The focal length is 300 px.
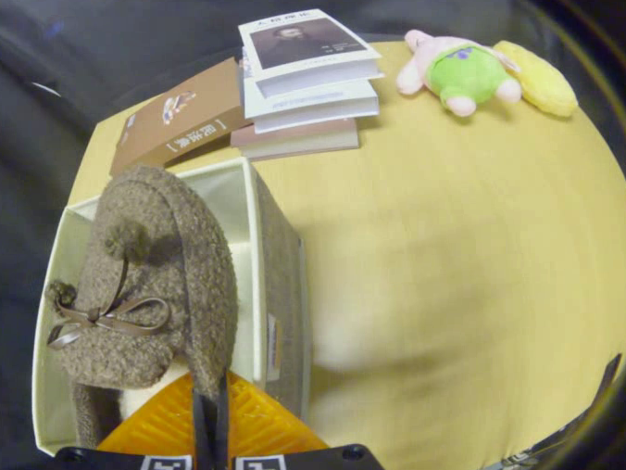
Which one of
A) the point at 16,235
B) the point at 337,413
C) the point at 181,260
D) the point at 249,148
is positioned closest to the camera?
the point at 181,260

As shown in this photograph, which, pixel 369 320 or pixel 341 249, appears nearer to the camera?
pixel 369 320

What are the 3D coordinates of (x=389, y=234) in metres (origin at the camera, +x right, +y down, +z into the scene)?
(0.087, -0.002, 0.337)

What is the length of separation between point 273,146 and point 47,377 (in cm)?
40.2

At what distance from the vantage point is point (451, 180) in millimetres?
357

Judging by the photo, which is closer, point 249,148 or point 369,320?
point 369,320

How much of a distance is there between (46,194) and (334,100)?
2.371 ft

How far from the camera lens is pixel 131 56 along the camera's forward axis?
0.559 meters

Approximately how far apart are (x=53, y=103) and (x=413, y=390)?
1037 mm

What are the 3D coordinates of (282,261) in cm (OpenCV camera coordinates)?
(-2.2, 2.3, 22.7)

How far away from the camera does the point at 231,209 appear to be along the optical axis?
0.795ft

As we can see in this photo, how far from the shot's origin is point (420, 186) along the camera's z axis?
359 millimetres

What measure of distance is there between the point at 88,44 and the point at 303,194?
0.730 meters

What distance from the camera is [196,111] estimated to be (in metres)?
0.398

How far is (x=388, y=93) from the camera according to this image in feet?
1.481

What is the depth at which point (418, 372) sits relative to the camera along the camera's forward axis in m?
0.263

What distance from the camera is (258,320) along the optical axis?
14.7 cm
